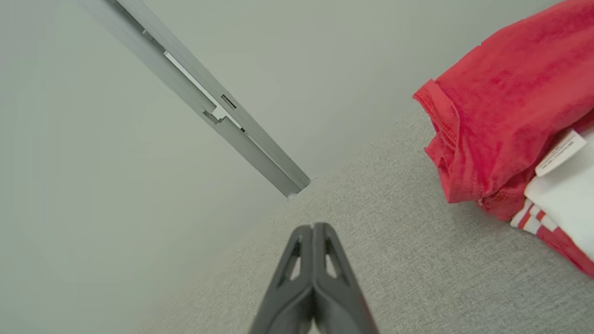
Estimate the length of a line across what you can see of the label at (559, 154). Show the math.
True span: about 2.7 cm
Endpoints: (539, 176), (579, 135)
Apparent span = sqrt((579 - 539)^2 + (176 - 135)^2) = 57 px
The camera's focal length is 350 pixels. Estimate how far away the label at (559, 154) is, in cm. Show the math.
Distance from the camera = focal length * true span / apparent span = 350 * 2.7 / 57 = 16.6 cm
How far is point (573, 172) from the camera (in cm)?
17.4
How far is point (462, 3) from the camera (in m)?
0.616
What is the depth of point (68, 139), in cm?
73.3
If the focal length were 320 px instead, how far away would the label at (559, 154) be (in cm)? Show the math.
Distance from the camera = focal length * true span / apparent span = 320 * 2.7 / 57 = 15.2 cm
